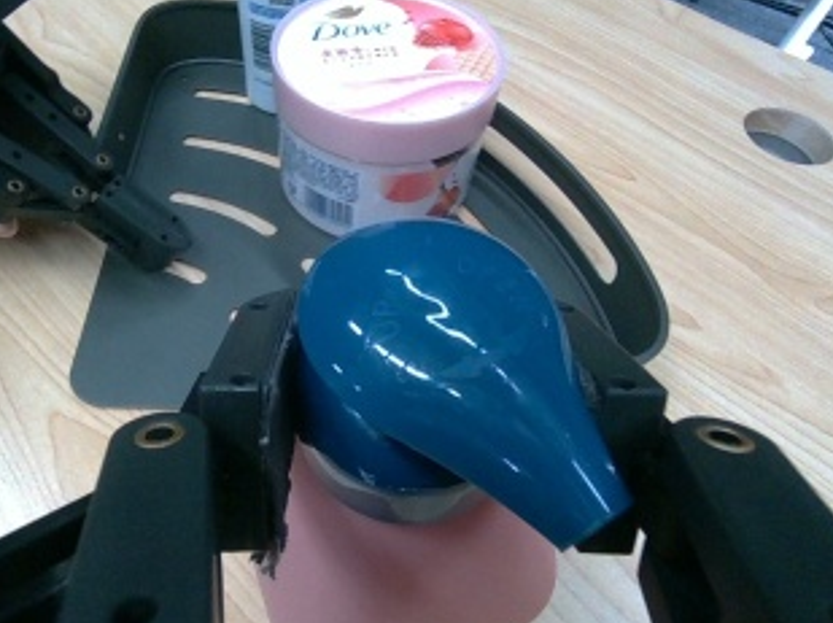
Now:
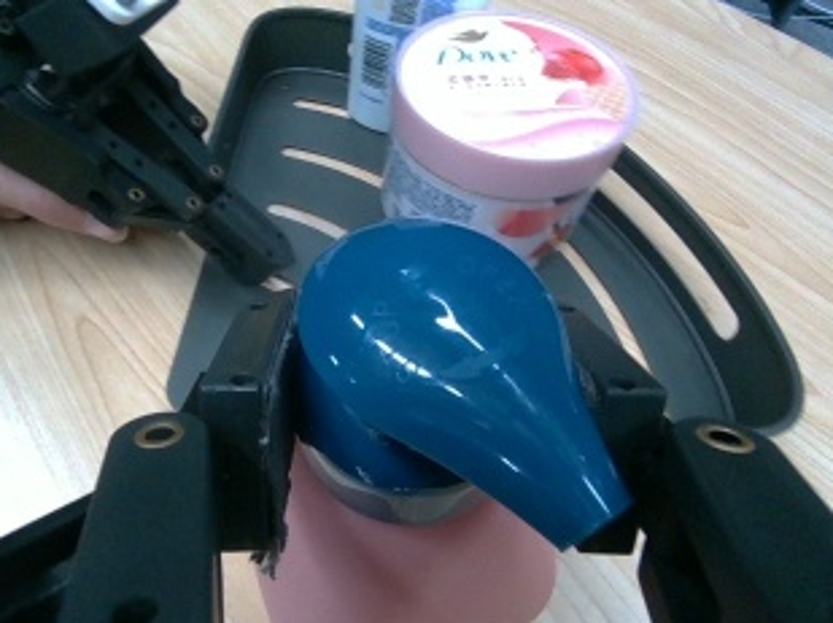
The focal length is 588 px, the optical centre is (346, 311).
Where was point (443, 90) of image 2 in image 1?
[318, 64]
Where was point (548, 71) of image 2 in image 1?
[419, 40]
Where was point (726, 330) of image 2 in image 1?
[609, 276]
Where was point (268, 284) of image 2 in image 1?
[173, 270]
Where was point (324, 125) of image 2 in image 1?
[225, 113]
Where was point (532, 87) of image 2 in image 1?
[403, 56]
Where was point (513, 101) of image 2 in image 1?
[385, 70]
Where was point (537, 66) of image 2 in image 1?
[409, 36]
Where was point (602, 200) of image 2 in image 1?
[492, 163]
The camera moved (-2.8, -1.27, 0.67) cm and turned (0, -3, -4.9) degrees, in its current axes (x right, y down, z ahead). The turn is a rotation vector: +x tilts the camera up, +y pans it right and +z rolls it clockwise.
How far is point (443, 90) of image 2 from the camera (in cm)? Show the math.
Match in image 1: (318, 64)
Lens distortion: small
Without the rotation = (318, 64) rotated by (0, 3, 4.9) degrees = (370, 64)
Parallax in x = 370 - 443 = -73 px
Pixels from centre = 370 - 346 = 24 px
Depth = (focal length × move right - pixels from centre × move ahead) / parallax = (588 × (-2.8) - 24 × 0.67) / (-73) = (-1646.4 - 16.08) / (-73) = -1662.48 / (-73) = 22.8 cm
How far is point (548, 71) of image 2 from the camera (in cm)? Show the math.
Match in image 1: (419, 40)
Lens distortion: small
Without the rotation = (419, 40) rotated by (0, 3, 4.9) degrees = (474, 46)
Parallax in x = 474 - 548 = -74 px
Pixels from centre = 474 - 346 = 128 px
Depth = (focal length × move right - pixels from centre × move ahead) / parallax = (588 × (-2.8) - 128 × 0.67) / (-74) = (-1646.4 - 85.76) / (-74) = -1732.16 / (-74) = 23.4 cm
